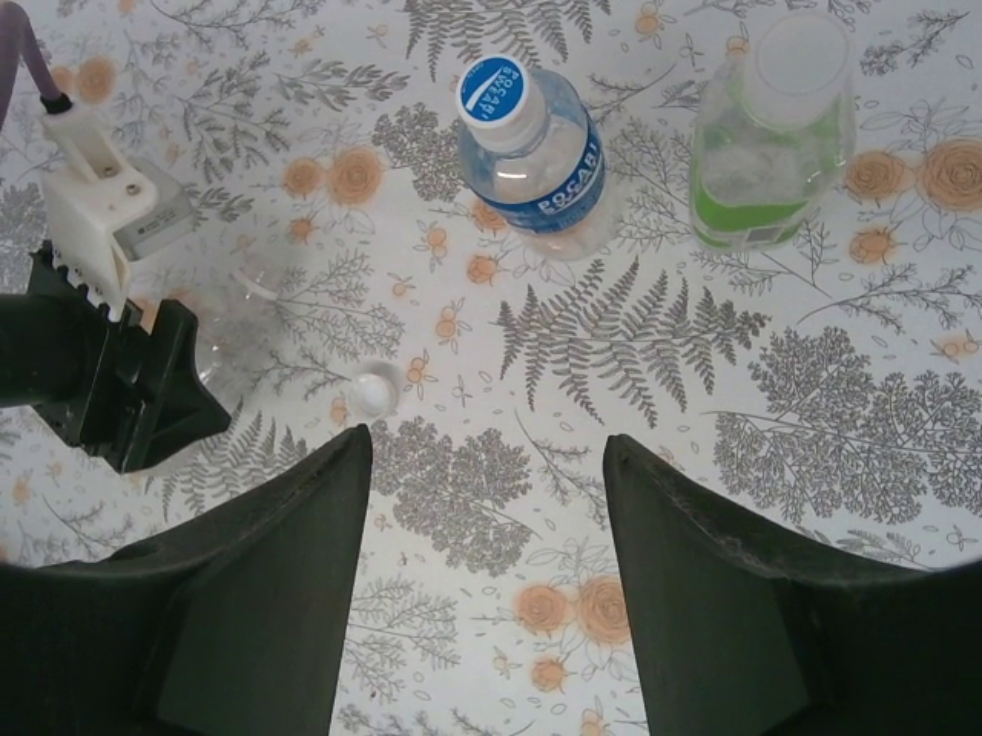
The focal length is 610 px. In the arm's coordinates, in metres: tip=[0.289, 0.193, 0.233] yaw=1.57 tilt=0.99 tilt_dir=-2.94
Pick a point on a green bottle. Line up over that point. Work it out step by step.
Green bottle: at (767, 146)
Spot straight below the gripper: (601, 430)
Error right in the picture ~ 0.078 m
Error up in the picture ~ 0.106 m
Picture right, in the arm's axes = (cos(yaw), sin(yaw)) = (cos(1.57), sin(1.57)) = (0.001, 1.000)
Picture up, in the arm's axes = (-sin(yaw), cos(yaw)) = (-1.000, 0.001)
Move = error right * picture right + error up * picture up = 0.078 * (0.001, 1.000) + 0.106 * (-1.000, 0.001) = (-0.106, 0.078) m
Target = tip + move = (0.289, 0.193) + (-0.106, 0.078) = (0.183, 0.271) m
Length of the move = sqrt((-0.106)**2 + 0.078**2) = 0.132 m
Already lined up (within 0.02 m)? 0.132 >= 0.02, so no
